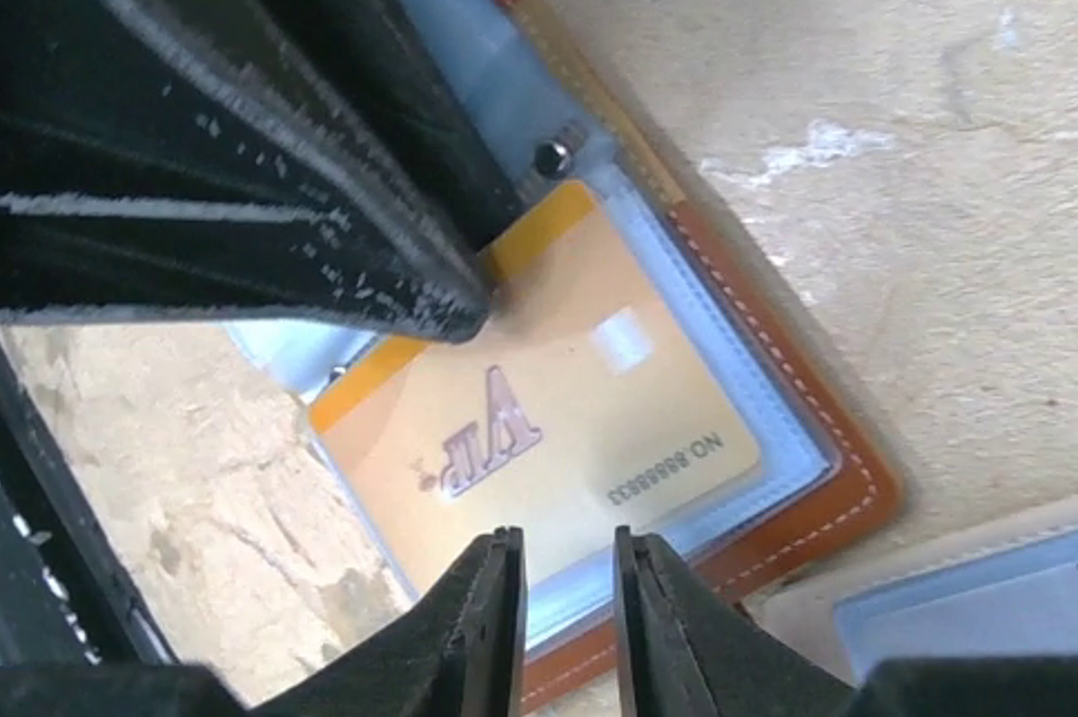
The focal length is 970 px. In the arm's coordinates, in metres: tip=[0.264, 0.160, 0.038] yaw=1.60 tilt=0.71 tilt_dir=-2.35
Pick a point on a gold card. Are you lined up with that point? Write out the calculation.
Gold card: pixel (555, 428)
Where the gripper would land if lowered straight down: (629, 465)
Error right in the picture ~ -0.014 m
Error up in the picture ~ 0.003 m
Picture right, in the arm's axes = (cos(yaw), sin(yaw)) = (cos(1.60), sin(1.60)) = (-0.029, 1.000)
Picture up, in the arm's axes = (-sin(yaw), cos(yaw)) = (-1.000, -0.029)
Move = error right * picture right + error up * picture up = -0.014 * (-0.029, 1.000) + 0.003 * (-1.000, -0.029) = (-0.003, -0.014) m
Goal = tip + move = (0.264, 0.160) + (-0.003, -0.014) = (0.261, 0.146) m
Distance to move = sqrt((-0.003)**2 + (-0.014)**2) = 0.014 m
Lined up (within 0.02 m)? 0.014 < 0.02, so yes
